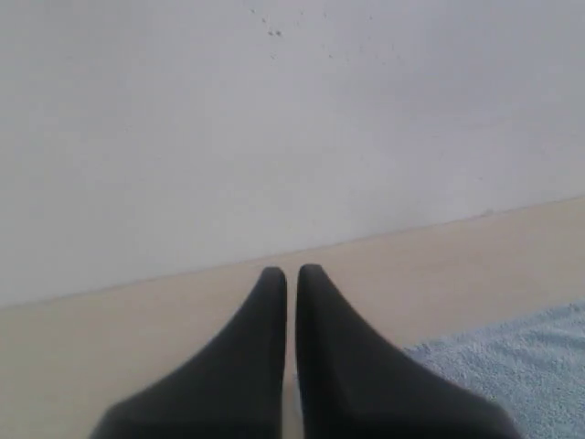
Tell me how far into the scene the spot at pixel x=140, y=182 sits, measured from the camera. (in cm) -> 61.5 cm
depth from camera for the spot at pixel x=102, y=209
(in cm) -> 62.6 cm
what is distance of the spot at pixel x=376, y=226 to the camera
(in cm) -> 70.3 cm
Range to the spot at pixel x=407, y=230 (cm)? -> 71.1 cm
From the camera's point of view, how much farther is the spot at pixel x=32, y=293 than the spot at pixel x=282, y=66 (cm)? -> 10.5 cm
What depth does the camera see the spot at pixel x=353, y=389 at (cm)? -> 6.1 cm
